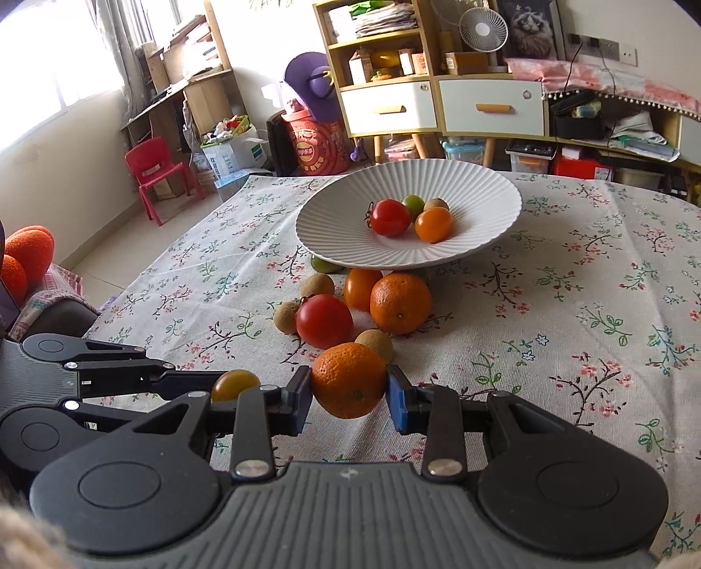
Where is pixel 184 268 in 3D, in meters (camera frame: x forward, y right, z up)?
(0.386, -0.212, 0.038)

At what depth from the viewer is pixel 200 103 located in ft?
4.741

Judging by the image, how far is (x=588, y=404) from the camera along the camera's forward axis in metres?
0.141

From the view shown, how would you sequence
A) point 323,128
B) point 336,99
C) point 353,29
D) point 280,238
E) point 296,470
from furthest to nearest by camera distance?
point 323,128 → point 336,99 → point 353,29 → point 280,238 → point 296,470

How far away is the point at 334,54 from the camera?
3.249 feet

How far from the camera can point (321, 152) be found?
4.457 feet

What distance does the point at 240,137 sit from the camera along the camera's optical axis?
1.453 metres

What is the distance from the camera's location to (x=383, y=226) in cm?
29.5

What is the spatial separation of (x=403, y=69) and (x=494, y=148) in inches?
18.45

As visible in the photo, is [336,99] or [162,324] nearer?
[162,324]

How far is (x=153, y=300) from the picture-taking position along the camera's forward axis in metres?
0.347

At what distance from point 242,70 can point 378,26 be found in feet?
3.261

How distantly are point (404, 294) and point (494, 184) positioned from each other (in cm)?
17.3

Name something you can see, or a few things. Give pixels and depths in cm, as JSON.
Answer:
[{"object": "small orange", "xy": [349, 380], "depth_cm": 12.2}]

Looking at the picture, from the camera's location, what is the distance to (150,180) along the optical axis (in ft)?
5.375

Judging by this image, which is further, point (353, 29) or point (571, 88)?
point (353, 29)

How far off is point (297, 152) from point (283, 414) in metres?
1.504

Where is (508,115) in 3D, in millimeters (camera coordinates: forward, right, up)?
(869, 538, 608)
